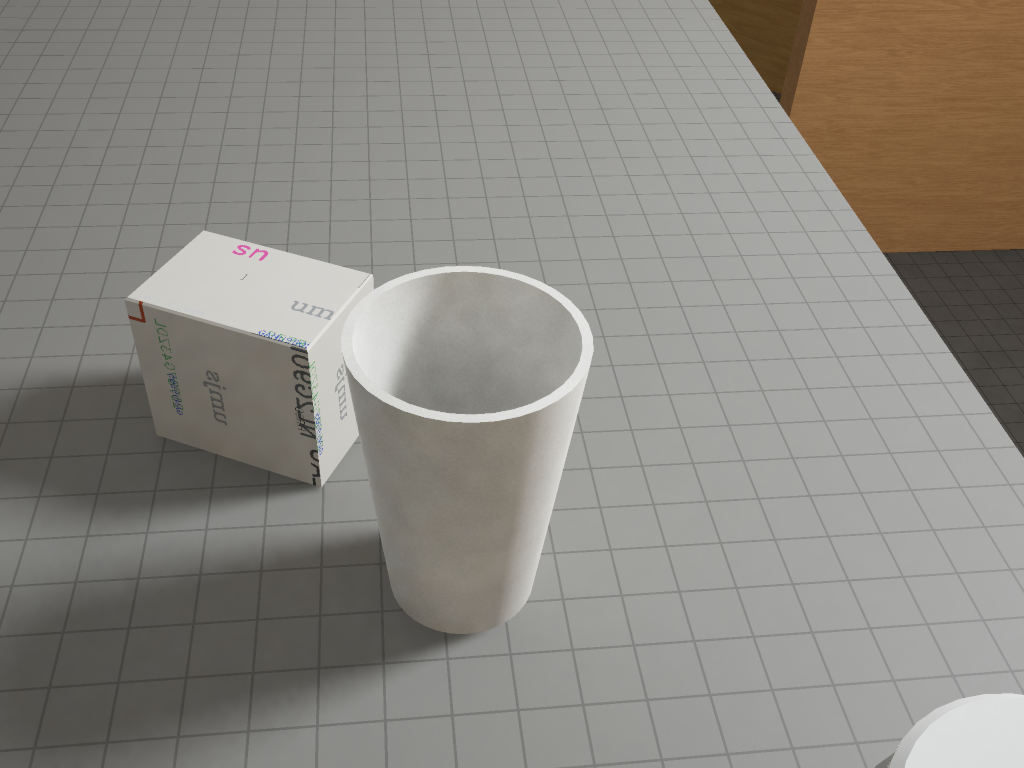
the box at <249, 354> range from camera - 34.6 cm
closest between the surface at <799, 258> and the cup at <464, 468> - the cup at <464, 468>
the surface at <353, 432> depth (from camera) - 39.2 cm
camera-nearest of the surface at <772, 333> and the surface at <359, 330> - the surface at <359, 330>
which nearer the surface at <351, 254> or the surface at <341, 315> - the surface at <341, 315>
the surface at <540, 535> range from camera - 31.6 cm
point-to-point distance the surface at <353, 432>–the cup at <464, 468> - 12.9 cm
